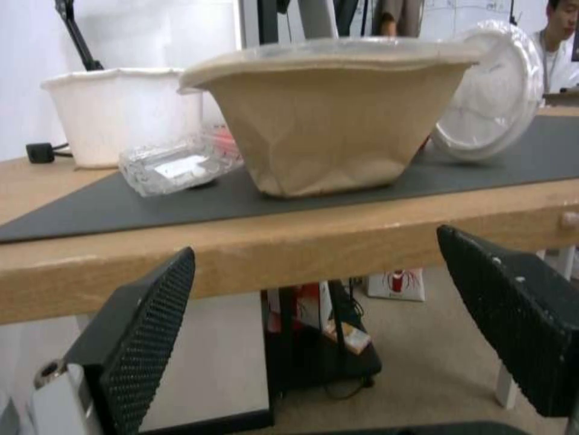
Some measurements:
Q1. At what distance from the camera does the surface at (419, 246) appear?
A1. ~0.155 m

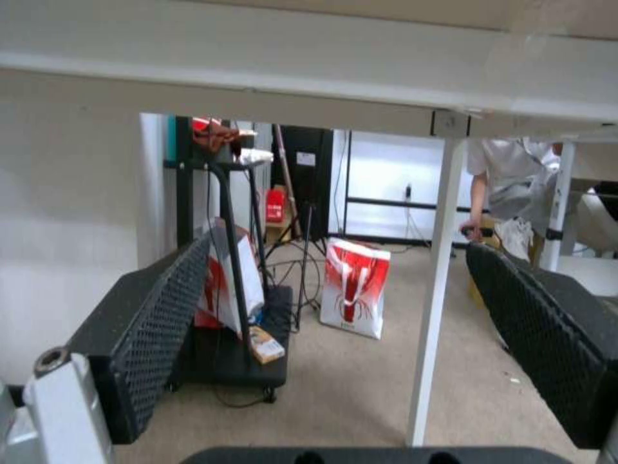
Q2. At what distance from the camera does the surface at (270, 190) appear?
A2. ~2.774 m

